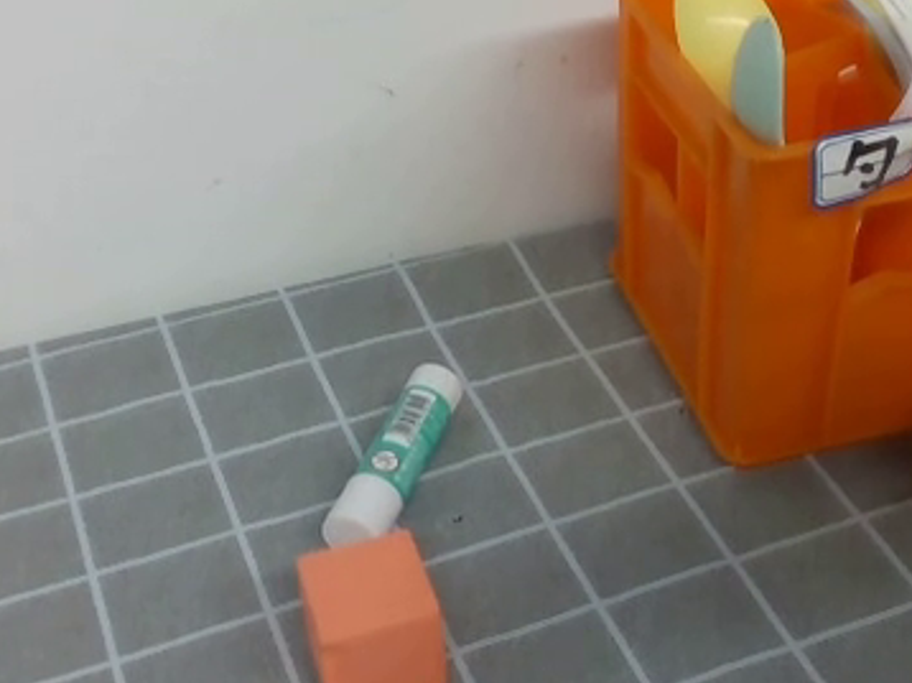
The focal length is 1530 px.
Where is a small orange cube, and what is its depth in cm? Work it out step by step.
Position in the image: (370, 597)
Opposite edges: (312, 642), (437, 606)
Size in the image = √((437 − 312)² + (642 − 606)²) = 130 px
Real size ≈ 3.8 cm
Depth = focal length × real size / size in the image = 1530 × 3.8 / 130 = 44.7 cm
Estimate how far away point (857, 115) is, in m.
0.541
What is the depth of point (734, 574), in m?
0.512
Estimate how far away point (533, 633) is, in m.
0.494
